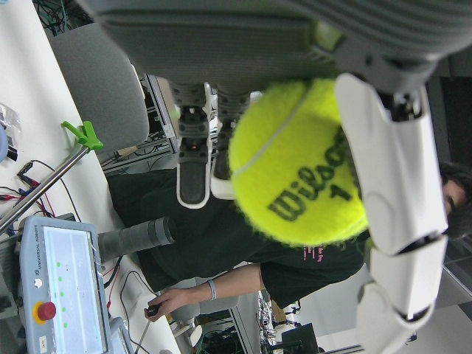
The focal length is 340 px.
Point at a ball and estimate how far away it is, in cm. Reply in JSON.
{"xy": [298, 166], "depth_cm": 10.1}
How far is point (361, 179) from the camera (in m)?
0.086
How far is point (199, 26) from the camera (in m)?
0.075
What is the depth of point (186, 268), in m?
1.090
